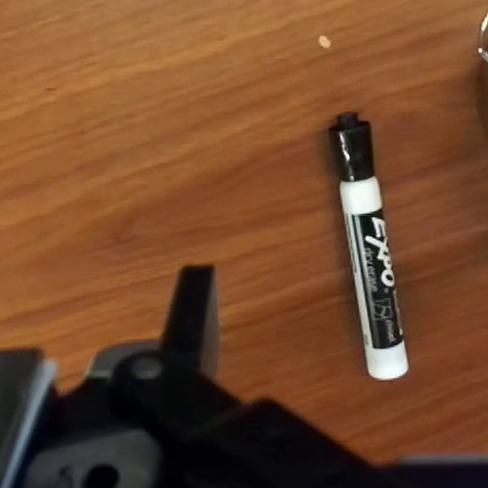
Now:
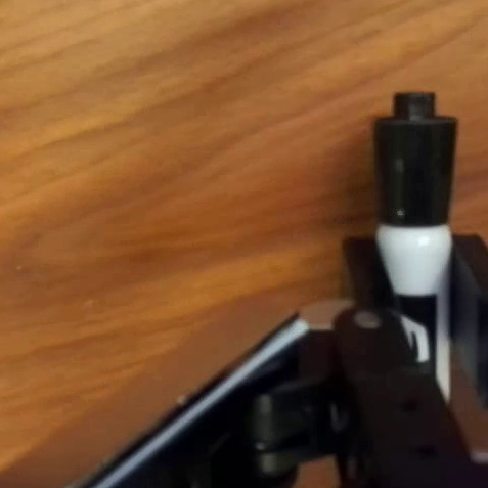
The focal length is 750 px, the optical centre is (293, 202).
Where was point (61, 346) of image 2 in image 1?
[146, 281]
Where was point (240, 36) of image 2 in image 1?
[246, 111]
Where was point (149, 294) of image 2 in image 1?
[196, 252]
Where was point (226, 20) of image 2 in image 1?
[238, 103]
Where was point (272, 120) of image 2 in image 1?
[264, 156]
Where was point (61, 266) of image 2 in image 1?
[147, 237]
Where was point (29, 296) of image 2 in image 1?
[128, 253]
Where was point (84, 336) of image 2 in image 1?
[159, 275]
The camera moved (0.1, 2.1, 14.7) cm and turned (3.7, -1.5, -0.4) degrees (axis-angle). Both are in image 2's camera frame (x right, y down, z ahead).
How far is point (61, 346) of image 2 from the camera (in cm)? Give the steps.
Match in image 1: (146, 281)
Lens distortion: small
Corrected for the turn = (146, 281) rotated by (-3.7, 1.5, 0.4) degrees = (164, 329)
Parallax in x = 164 - 61 = 103 px
Pixels from centre = 164 - 293 = -129 px
Depth = (focal length * move right - pixels from centre * move ahead) / parallax = (750 * 0.1 - (-129) * 14.7) / 103 = (75 - (-1896.3)) / 103 = 1971.3 / 103 = 19.1 cm
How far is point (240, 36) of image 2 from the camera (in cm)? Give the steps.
Match in image 1: (246, 111)
Lens distortion: small
Corrected for the turn = (246, 111) rotated by (-3.7, 1.5, 0.4) degrees = (266, 160)
Parallax in y = 160 - 36 = 124 px
Pixels from centre = 160 - 202 = -42 px
Depth = (focal length * move down - pixels from centre * move ahead) / parallax = (750 * 2.1 - (-42) * 14.7) / 124 = (1575 - (-617.4)) / 124 = 2192.4 / 124 = 17.7 cm
